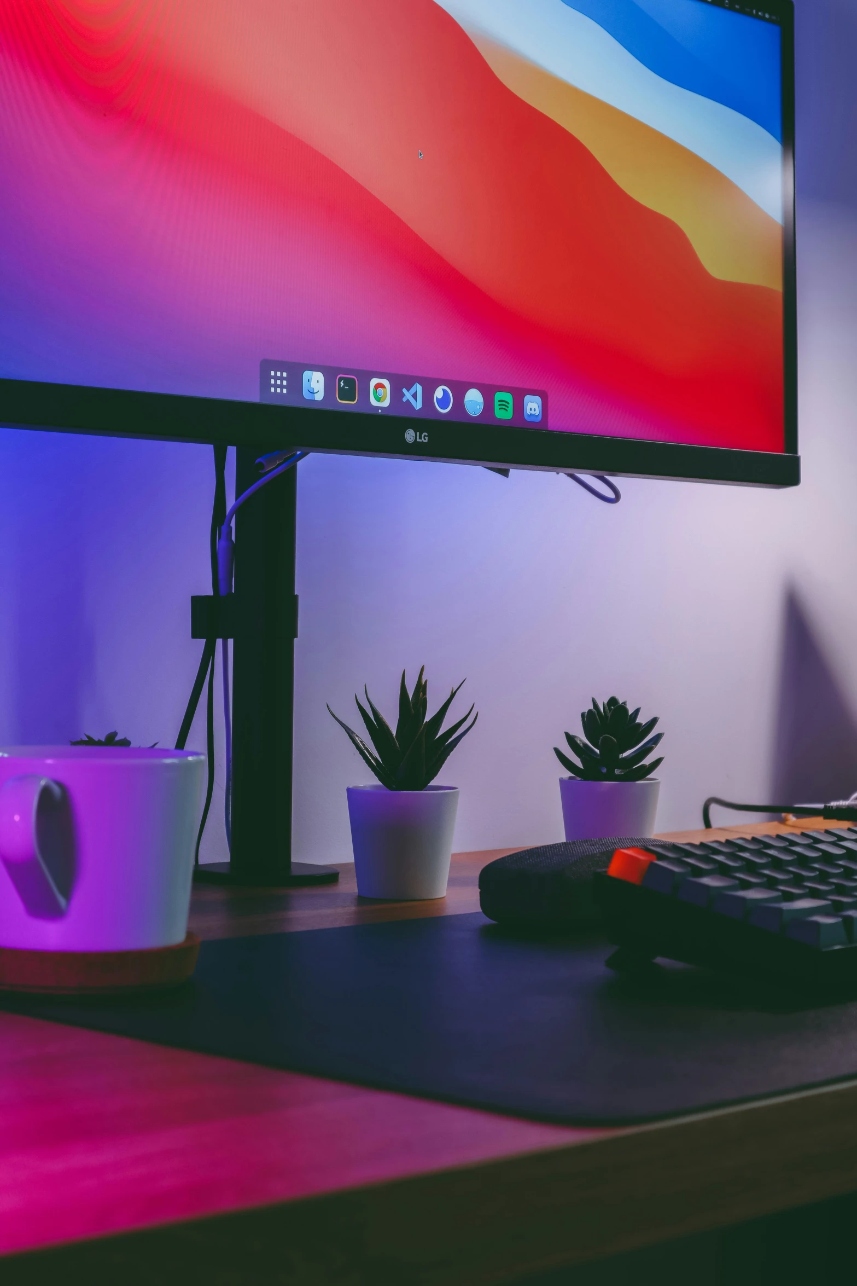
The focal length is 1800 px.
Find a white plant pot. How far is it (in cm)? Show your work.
Pixel: (402, 840)
Opposite edges: (398, 901), (403, 791)
Span in pixels = √((403 - 398)² + (901 - 791)²) = 110 px
Physical span ≈ 6.4 cm
Distance from the camera = focal length × physical span / span in pixels = 1800 × 6.4 / 110 = 104.7 cm
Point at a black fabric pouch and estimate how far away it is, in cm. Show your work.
Pixel: (549, 884)
Opposite edges: (481, 907), (650, 846)
Span in pixels = √((650 - 481)² + (907 - 846)²) = 180 px
Physical span ≈ 9.4 cm
Distance from the camera = focal length × physical span / span in pixels = 1800 × 9.4 / 180 = 94.0 cm
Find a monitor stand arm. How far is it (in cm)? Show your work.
Pixel: (263, 689)
Opposite edges: (260, 450), (263, 882)
Span in pixels = √((263 - 260)² + (882 - 450)²) = 432 px
Physical span ≈ 26.8 cm
Distance from the camera = focal length × physical span / span in pixels = 1800 × 26.8 / 432 = 111.7 cm
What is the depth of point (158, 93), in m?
1.020
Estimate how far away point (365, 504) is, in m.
1.320
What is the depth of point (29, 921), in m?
0.793
